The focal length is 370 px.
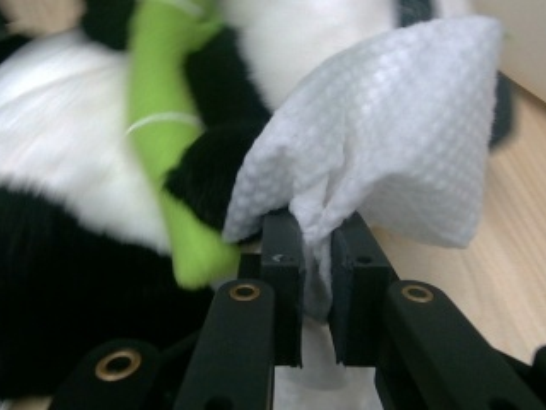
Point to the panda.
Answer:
(81, 205)

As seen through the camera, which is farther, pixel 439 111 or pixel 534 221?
pixel 534 221

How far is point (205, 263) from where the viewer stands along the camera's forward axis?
9.7 centimetres

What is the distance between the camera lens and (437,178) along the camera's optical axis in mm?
87

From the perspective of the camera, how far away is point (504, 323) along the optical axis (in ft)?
0.58

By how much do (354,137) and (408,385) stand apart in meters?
0.05

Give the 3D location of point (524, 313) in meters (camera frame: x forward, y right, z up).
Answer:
(0.177, 0.121, -0.052)

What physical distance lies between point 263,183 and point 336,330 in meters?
0.04

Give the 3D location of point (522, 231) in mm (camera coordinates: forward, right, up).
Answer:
(194, 131, -14)

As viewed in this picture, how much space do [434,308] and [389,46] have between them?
0.06m

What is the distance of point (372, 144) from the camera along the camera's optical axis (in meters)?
0.09

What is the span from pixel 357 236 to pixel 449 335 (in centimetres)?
3.1

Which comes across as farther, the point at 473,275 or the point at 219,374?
the point at 473,275

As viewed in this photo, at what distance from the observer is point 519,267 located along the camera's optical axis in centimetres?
18.6

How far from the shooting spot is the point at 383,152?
3.32 inches

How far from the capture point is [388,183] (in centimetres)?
8.8

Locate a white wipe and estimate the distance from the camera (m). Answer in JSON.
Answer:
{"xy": [388, 146], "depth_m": 0.084}

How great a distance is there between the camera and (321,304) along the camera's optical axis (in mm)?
91

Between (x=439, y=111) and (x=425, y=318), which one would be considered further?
(x=439, y=111)
